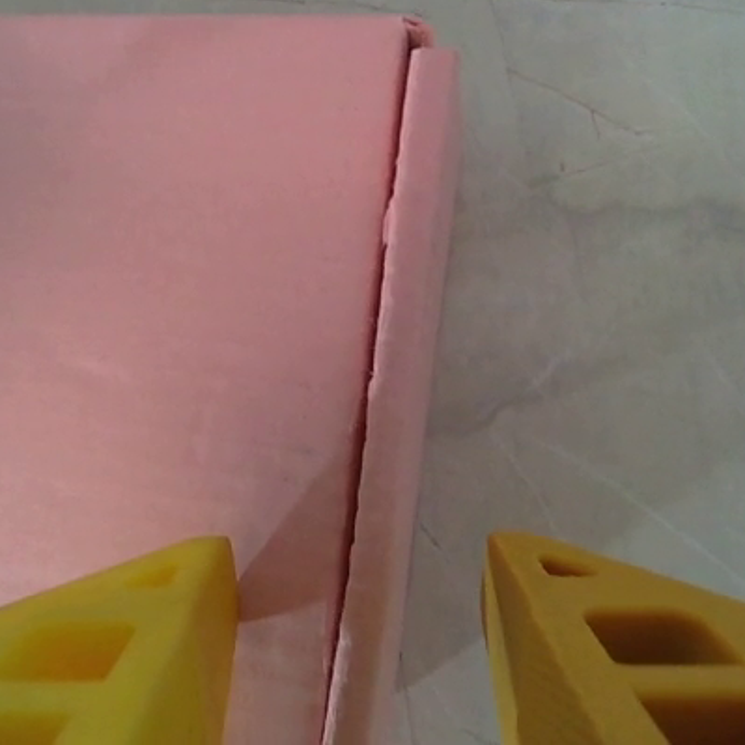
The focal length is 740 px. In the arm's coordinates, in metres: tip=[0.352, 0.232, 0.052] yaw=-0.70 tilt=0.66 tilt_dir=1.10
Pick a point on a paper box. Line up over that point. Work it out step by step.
Paper box: at (73, 316)
Going straight down, the gripper lands at: (357, 575)
Offset right in the image ≈ -0.040 m
Offset up in the image ≈ 0.034 m
Image right, in the arm's axes = (cos(yaw), sin(yaw)) = (cos(-0.70), sin(-0.70)) = (0.765, -0.644)
Image up, in the arm's axes = (-sin(yaw), cos(yaw)) = (0.644, 0.765)
Move = offset right × image right + offset up × image up = -0.040 × (0.765, -0.644) + 0.034 × (0.644, 0.765) = (-0.009, 0.052) m
Target = tip + move = (0.352, 0.232) + (-0.009, 0.052) = (0.343, 0.284) m
Length of the move = √((-0.009)² + 0.052²) = 0.053 m
Already lined up (within 0.02 m)? 0.053 ≥ 0.02, so no
